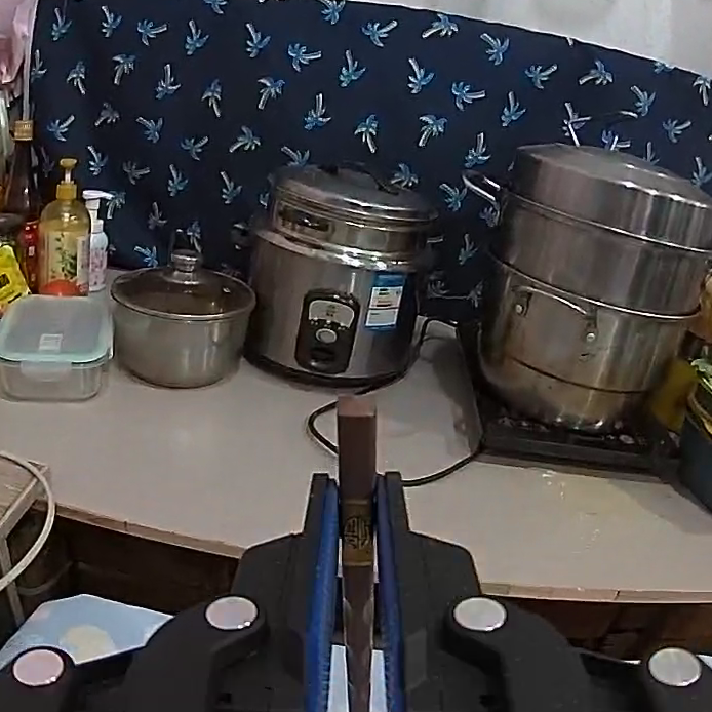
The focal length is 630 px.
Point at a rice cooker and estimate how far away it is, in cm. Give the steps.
Pixel: (341, 241)
Edge pixels: (253, 263), (422, 287)
Apparent size = √((422 − 253)² + (287 − 263)²) = 171 px
Real size ≈ 22.4 cm
Distance from the camera = focal length × real size ÷ apparent size = 630 × 22.4 ÷ 171 = 82.5 cm
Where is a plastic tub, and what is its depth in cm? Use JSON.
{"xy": [49, 352], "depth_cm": 65.8}
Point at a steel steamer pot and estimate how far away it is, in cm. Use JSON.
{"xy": [602, 246], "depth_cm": 65.4}
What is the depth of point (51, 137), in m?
1.004
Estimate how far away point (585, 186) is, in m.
0.656
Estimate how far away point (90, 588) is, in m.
0.682
